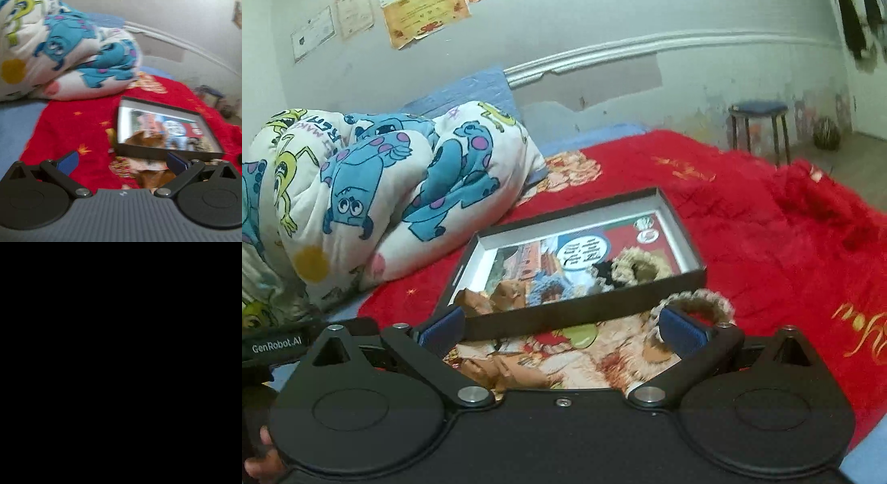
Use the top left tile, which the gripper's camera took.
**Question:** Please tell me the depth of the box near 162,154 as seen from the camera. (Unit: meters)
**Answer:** roughly 0.304 m

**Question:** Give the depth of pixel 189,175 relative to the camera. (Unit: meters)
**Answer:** roughly 0.072 m

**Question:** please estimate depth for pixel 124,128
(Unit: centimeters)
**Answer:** roughly 38.4 cm

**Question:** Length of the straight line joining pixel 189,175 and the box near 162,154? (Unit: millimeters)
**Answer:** roughly 243 mm

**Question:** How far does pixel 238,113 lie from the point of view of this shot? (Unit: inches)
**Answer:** roughly 88.8 in

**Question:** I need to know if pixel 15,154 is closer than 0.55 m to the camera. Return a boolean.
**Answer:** true

